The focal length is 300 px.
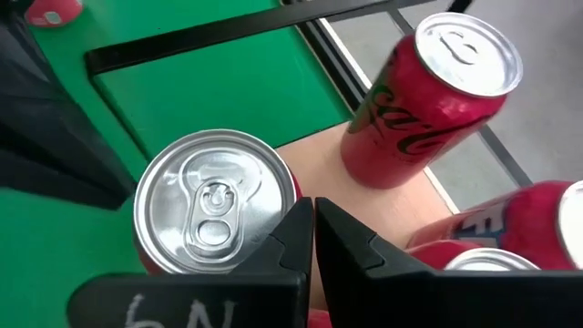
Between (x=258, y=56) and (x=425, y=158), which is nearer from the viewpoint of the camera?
(x=425, y=158)

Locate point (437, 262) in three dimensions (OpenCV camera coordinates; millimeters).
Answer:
(54, 36, 107)

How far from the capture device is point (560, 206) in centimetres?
11.9

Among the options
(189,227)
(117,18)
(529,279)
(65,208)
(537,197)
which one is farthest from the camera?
(117,18)

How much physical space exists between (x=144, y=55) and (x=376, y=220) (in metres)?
0.194

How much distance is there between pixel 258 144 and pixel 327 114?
22.5 cm

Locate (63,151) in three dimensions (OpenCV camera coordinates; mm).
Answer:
(-64, -3, 83)

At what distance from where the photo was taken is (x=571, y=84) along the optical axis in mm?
1615

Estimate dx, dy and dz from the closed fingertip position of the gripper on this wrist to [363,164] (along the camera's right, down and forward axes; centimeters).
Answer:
(4.4, -1.7, 11.1)

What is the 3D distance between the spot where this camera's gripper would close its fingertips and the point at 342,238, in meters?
0.037

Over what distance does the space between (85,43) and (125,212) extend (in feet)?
0.676

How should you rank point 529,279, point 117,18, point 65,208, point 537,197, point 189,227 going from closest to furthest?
point 529,279 → point 189,227 → point 537,197 → point 65,208 → point 117,18

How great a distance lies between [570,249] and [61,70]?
1.368ft

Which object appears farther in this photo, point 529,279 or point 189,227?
point 189,227

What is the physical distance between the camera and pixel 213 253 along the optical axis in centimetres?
9.4

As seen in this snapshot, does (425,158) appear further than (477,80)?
Yes

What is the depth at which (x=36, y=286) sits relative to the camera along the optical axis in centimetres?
22.6

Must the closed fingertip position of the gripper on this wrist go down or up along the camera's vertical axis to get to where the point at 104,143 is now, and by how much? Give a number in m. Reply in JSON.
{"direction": "up", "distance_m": 0.025}

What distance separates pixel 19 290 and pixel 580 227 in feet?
1.135

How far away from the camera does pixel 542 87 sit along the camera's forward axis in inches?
62.24

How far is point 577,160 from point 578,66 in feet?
2.207

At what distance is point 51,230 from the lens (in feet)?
0.799

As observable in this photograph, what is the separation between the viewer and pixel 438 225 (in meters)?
0.196

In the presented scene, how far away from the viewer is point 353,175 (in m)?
0.240

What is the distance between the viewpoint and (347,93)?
0.333 m

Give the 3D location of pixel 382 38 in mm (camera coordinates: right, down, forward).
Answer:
(499, -671, 1590)

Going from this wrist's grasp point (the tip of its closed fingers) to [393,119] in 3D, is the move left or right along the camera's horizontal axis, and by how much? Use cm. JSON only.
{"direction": "right", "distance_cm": 4.8}
